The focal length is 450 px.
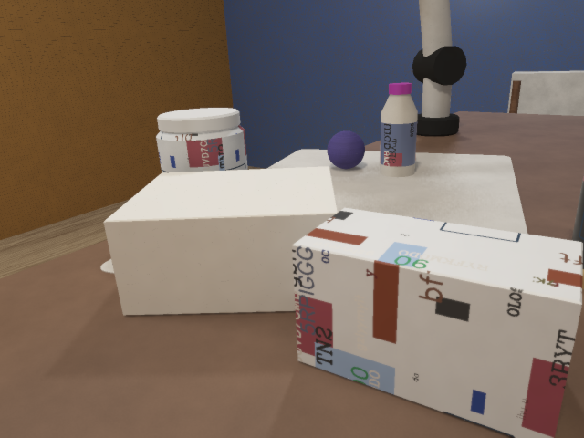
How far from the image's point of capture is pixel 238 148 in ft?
1.451

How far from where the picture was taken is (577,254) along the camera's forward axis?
209 millimetres

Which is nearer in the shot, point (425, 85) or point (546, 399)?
point (546, 399)

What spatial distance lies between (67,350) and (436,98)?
798mm

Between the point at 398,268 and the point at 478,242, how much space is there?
51 mm

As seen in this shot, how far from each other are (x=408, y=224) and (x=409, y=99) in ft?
1.283

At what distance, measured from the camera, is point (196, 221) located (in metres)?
0.291

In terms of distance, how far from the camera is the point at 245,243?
0.970 ft

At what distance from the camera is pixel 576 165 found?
0.636 metres

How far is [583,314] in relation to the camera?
11.61 inches

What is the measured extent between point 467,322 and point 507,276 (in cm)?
2.7

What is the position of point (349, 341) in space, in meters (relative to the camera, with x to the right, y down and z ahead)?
(0.030, 0.065, 0.237)

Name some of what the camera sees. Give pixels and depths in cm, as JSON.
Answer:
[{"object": "ball", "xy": [346, 150], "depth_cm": 64.4}, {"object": "bottle", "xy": [398, 132], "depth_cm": 60.0}, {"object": "box", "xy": [443, 315], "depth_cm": 20.3}]

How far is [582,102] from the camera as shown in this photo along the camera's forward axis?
1540mm

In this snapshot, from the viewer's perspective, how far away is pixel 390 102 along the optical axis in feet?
1.970

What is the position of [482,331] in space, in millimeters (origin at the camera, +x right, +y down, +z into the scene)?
(84, 49, 196)

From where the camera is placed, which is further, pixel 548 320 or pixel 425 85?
pixel 425 85
